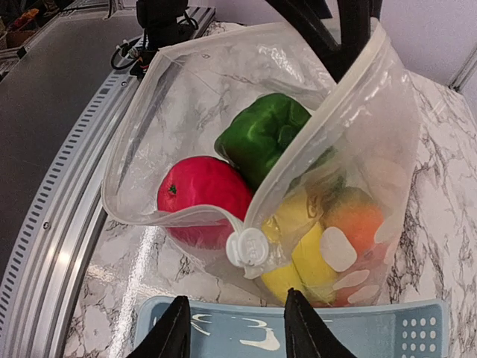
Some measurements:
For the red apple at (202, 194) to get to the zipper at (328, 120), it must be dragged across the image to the right.
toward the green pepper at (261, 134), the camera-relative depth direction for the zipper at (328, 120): farther
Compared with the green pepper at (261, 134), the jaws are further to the left in the image.
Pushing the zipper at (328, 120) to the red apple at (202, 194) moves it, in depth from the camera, farther
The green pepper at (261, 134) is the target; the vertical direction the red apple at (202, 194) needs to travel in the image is up.
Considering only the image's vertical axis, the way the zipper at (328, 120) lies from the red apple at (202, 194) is up.
